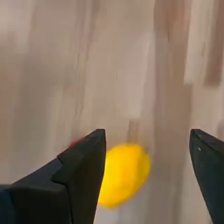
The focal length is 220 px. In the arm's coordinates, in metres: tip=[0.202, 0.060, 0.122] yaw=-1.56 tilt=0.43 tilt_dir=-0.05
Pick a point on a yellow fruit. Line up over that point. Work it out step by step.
Yellow fruit: pixel (123, 174)
Going straight down, the gripper lands at: (136, 129)
Offset right in the picture ≈ -0.013 m
Offset up in the picture ≈ -0.039 m
Picture right, in the arm's axes = (cos(yaw), sin(yaw)) = (cos(-1.56), sin(-1.56)) = (0.011, -1.000)
Picture up, in the arm's axes = (-sin(yaw), cos(yaw)) = (1.000, 0.011)
Move = offset right · picture right + offset up · picture up = -0.013 · (0.011, -1.000) + (-0.039) · (1.000, 0.011) = (-0.039, 0.013) m
New position = tip + move = (0.202, 0.060) + (-0.039, 0.013) = (0.163, 0.073) m
Distance to move = √((-0.039)² + 0.013²) = 0.041 m
Lined up before moving (within 0.02 m)? 0.041 ≥ 0.02, so no
